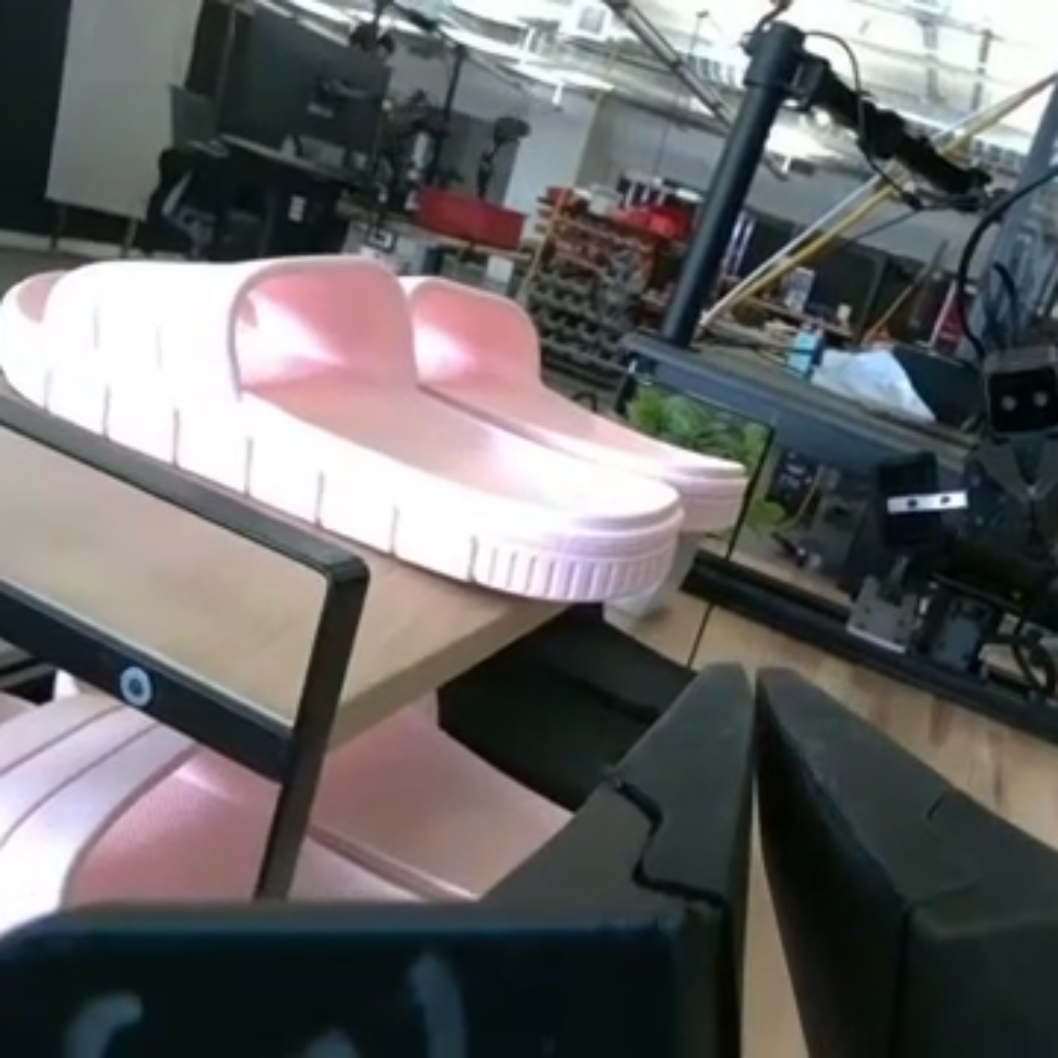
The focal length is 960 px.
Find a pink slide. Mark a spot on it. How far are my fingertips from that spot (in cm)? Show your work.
Where the fingertips would meet: at (754, 706), depth ≈ 11.0 cm
Pink slide: at (230, 365), depth ≈ 28.2 cm
Forward = object depth - fingertip depth = 28.2 - 11.0 = 17.2 cm
Right of the fingertips ≈ -14.0 cm
Down from the fingertips ≈ -7.1 cm
Total distance = √(forward² + right² + down²) = √(17.2² + (-14.0)² + (-7.1)²) = 23.3 cm
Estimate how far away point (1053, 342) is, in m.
0.60
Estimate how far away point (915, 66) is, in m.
4.16
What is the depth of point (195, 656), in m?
0.20
